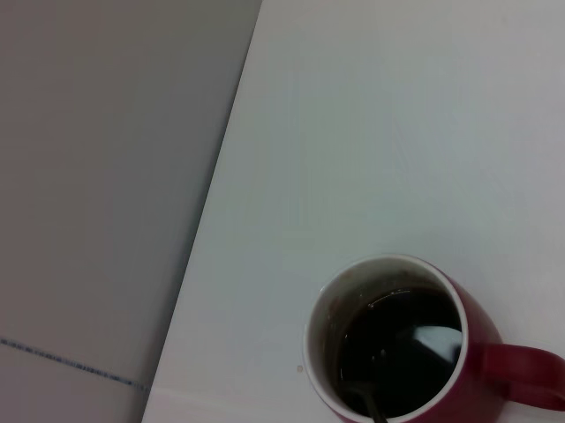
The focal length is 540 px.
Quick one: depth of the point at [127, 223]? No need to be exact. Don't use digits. Sixteen inches.
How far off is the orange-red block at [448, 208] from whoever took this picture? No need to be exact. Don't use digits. No orange-red block in view.
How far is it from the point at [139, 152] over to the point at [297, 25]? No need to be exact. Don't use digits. Nine inches.
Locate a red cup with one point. [481, 353]
